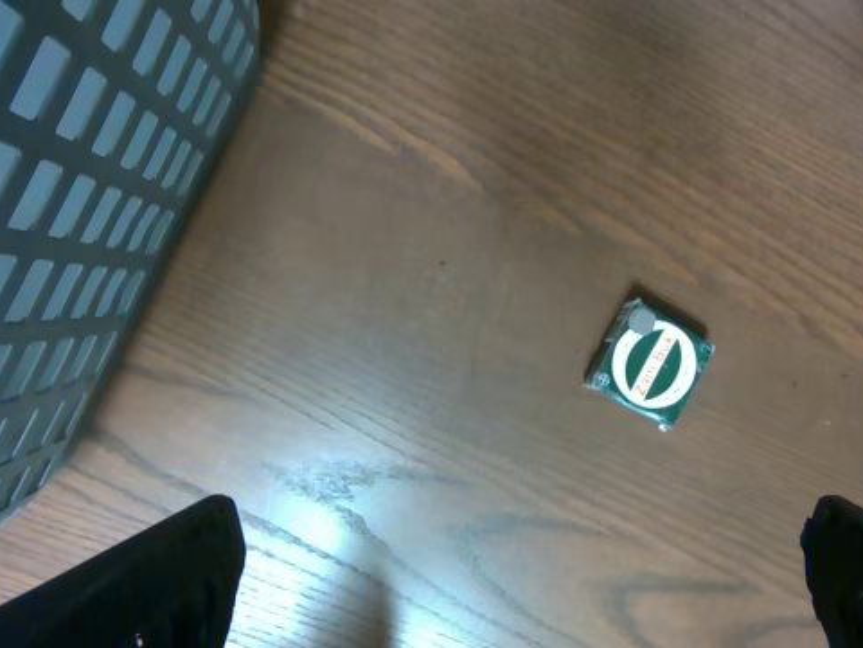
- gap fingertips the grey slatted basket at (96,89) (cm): 22.6
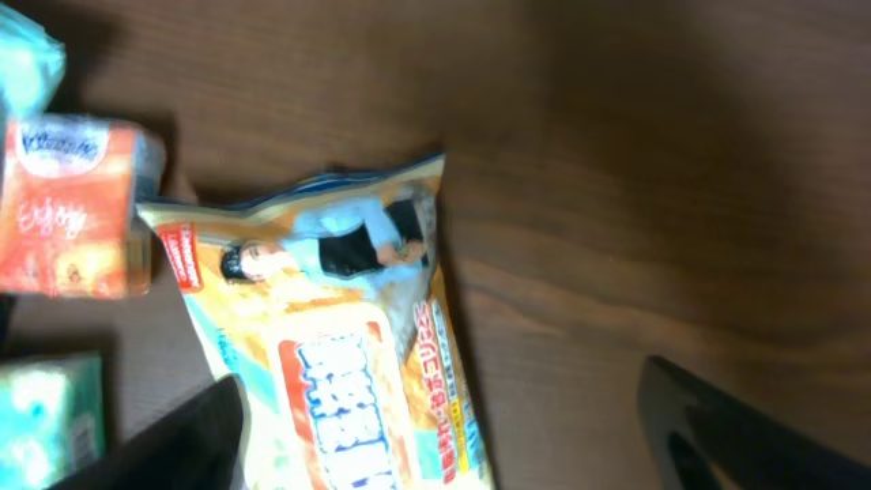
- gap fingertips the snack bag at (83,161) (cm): 18.2
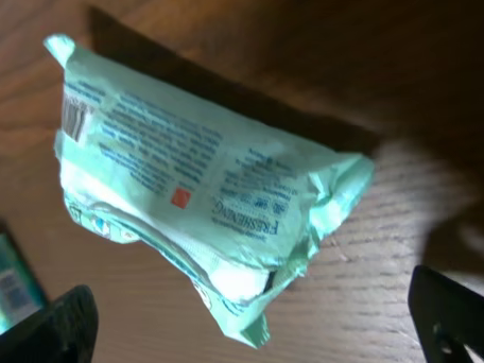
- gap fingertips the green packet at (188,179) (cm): 4.0
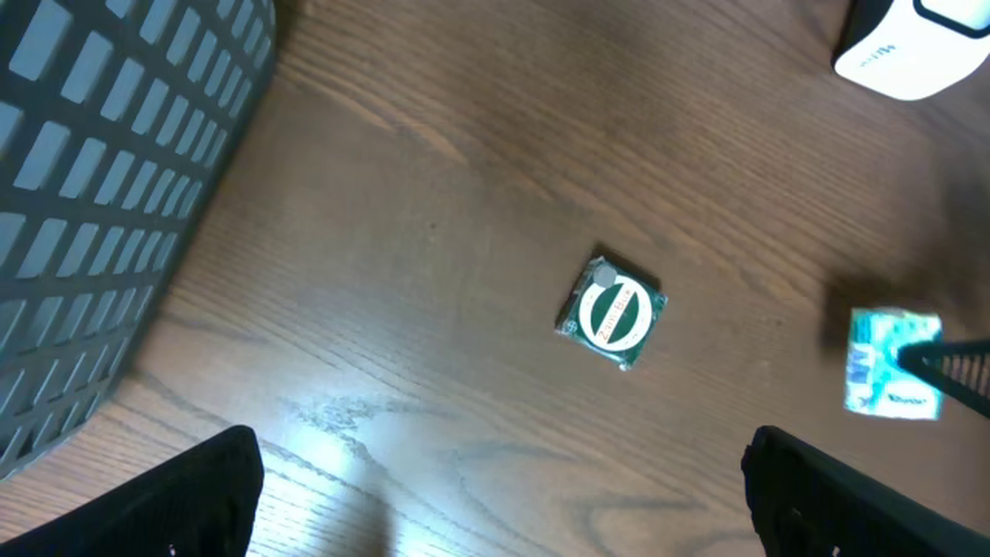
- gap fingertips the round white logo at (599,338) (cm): 29.1
